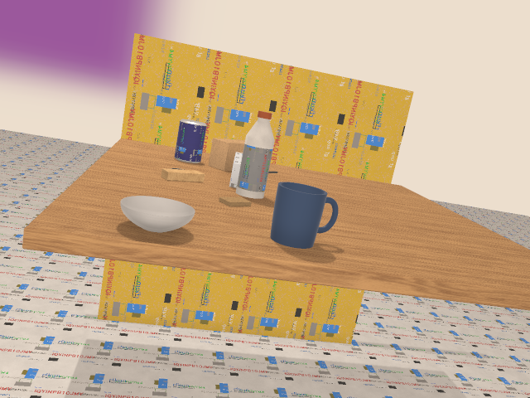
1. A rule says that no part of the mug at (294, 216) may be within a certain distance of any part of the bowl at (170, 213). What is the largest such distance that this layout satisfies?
12.7 cm.
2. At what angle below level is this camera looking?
12°.
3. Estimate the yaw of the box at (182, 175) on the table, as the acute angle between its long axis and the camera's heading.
51°.
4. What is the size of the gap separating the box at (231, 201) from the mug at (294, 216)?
15.4 cm.
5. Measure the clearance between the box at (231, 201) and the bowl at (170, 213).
18.7 cm.
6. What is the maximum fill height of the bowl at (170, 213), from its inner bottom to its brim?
2.6 cm.
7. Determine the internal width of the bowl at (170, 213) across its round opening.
10.5 cm.
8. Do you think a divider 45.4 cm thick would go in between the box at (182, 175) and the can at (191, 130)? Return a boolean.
False
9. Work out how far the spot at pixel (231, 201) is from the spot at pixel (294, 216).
23.0 cm.
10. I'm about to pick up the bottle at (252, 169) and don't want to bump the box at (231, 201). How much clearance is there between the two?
5.3 cm.
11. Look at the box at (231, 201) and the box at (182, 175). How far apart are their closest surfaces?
15.5 cm.
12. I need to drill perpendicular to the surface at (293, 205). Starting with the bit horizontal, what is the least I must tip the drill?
1°.
